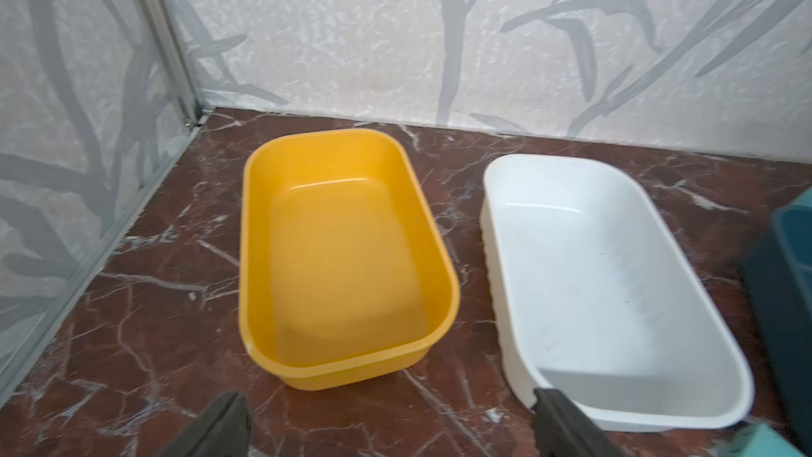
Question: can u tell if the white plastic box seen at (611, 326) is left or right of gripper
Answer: Right

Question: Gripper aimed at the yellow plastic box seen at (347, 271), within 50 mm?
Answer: No

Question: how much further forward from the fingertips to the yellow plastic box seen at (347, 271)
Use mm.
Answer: 224 mm

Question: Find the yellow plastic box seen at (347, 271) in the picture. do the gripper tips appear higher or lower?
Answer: Lower

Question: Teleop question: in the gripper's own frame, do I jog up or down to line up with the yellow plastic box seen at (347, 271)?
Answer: Down

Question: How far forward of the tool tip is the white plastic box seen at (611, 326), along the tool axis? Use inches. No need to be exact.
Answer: 7 in

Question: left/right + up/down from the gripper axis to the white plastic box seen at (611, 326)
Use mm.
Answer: 206 mm right, 153 mm down

